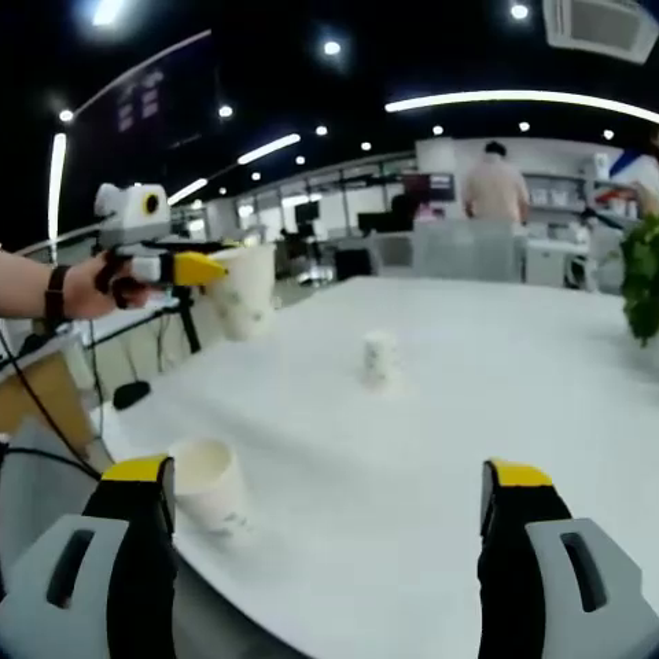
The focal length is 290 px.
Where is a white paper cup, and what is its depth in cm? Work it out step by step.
Position in the image: (242, 295)
Endpoints: (207, 292), (272, 292)
Apparent size = 272 - 207 = 65 px
Actual size ~ 5.9 cm
Distance = focal length * actual size / apparent size = 290 * 5.9 / 65 = 26.3 cm
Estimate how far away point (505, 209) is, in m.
1.746
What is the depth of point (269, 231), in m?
5.617
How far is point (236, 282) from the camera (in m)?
0.238
